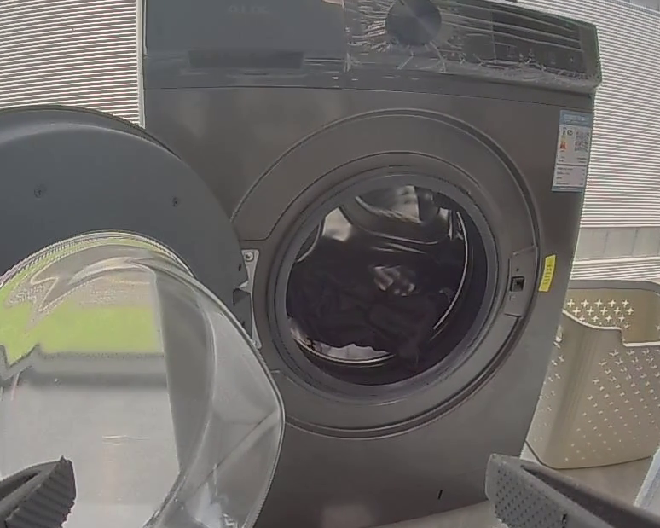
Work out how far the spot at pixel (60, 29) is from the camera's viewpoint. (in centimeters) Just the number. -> 84
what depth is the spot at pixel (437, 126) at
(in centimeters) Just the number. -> 52
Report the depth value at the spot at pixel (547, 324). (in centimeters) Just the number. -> 67
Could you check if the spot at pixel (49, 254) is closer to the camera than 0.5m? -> yes
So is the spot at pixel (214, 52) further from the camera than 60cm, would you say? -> no
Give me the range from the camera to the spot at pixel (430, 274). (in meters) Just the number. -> 0.70
